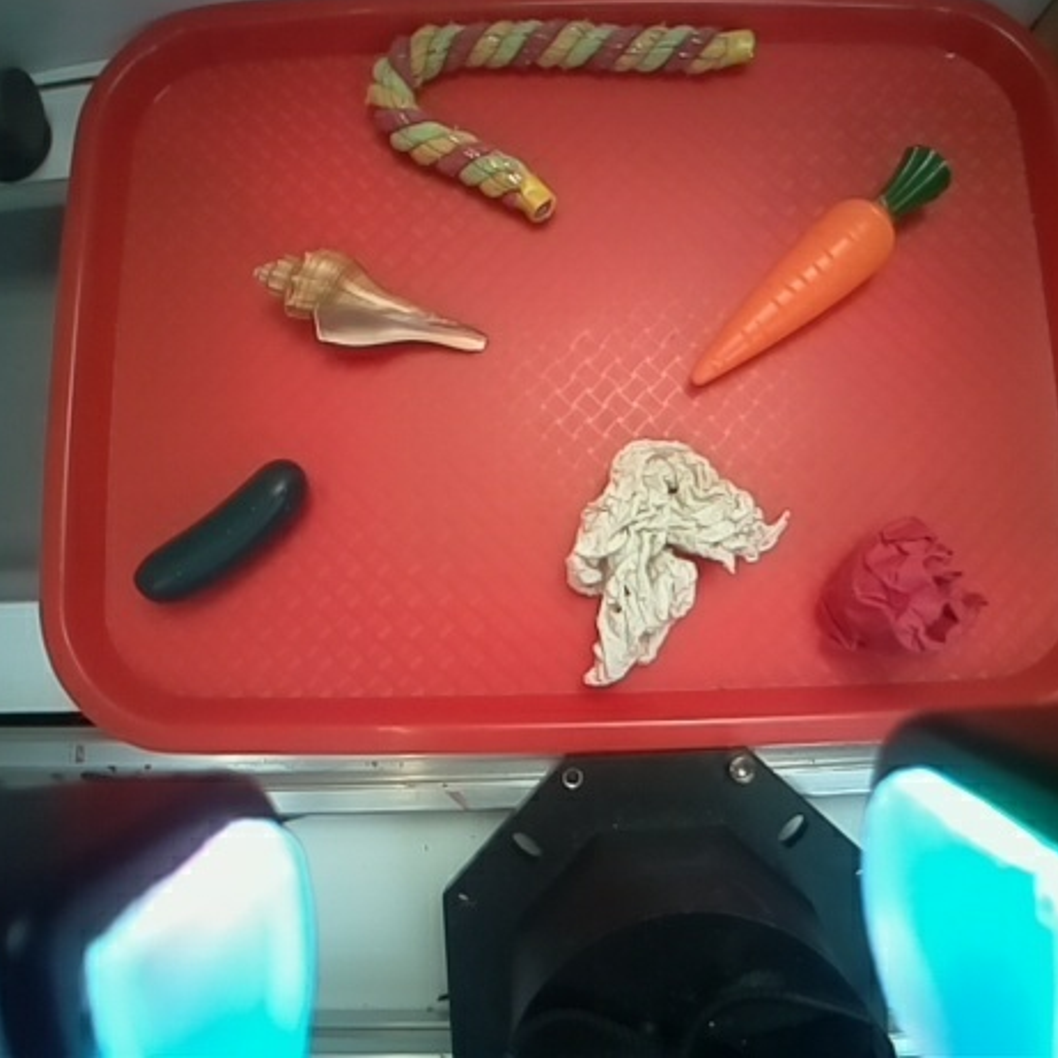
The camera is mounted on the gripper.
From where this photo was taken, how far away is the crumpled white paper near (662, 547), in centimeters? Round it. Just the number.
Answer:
26
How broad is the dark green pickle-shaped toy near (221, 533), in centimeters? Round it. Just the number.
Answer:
2
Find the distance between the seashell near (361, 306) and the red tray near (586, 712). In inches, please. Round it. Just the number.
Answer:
7
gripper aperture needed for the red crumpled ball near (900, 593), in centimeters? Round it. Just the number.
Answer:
5
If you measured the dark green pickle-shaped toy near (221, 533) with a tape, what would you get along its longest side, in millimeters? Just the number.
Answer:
72
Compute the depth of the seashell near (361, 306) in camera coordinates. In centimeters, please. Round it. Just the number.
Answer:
27
